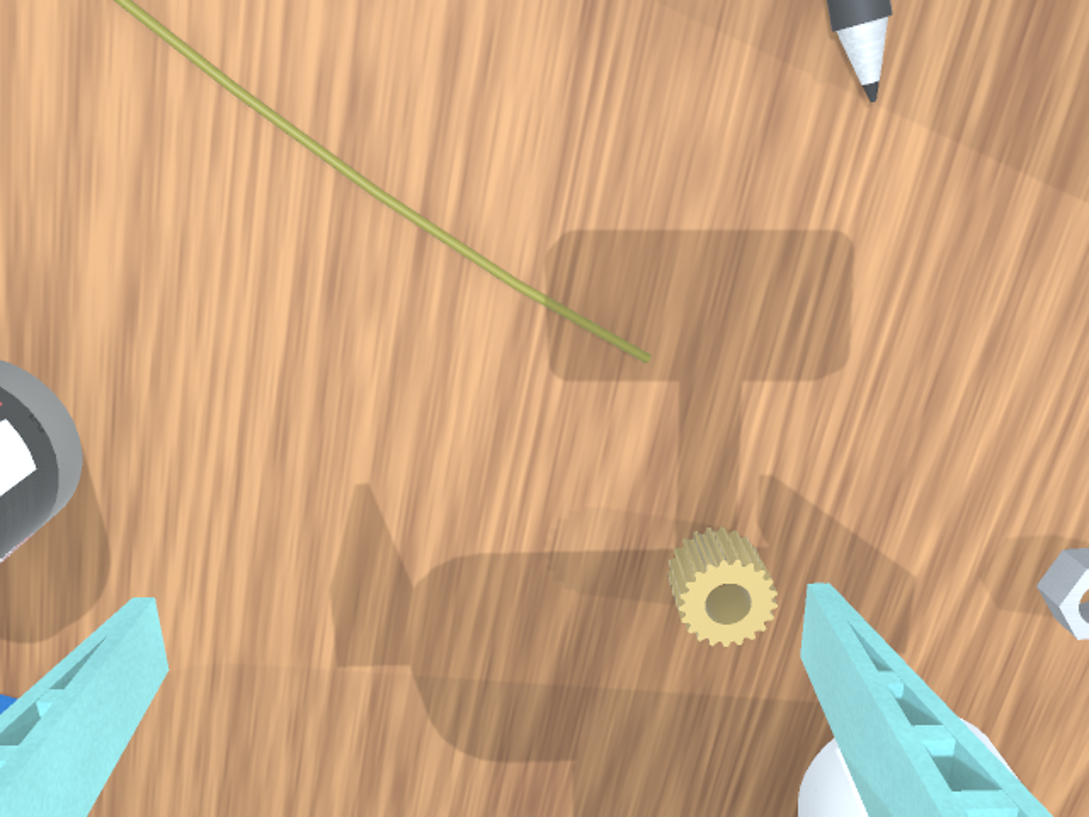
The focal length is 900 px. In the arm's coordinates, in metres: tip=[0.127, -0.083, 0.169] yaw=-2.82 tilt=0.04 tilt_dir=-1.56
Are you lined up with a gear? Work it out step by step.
Gear: pixel (727, 601)
Spot straight below the gripper: (500, 396)
Error right in the image ≈ 0.070 m
Error up in the image ≈ -0.068 m
Image right, in the arm's axes = (cos(yaw), sin(yaw)) = (cos(-2.82), sin(-2.82)) = (-0.949, -0.316)
Image up, in the arm's axes = (-sin(yaw), cos(yaw)) = (0.316, -0.949)
Move = error right * image right + error up * image up = 0.070 * (-0.949, -0.316) + (-0.068) * (0.316, -0.949) = (-0.088, 0.042) m
New position = tip + move = (0.127, -0.083) + (-0.088, 0.042) = (0.039, -0.041) m
Length of the move = sqrt((-0.088)^2 + 0.042^2) = 0.098 m
Lined up (within 0.02 m)? 0.098 >= 0.02, so no
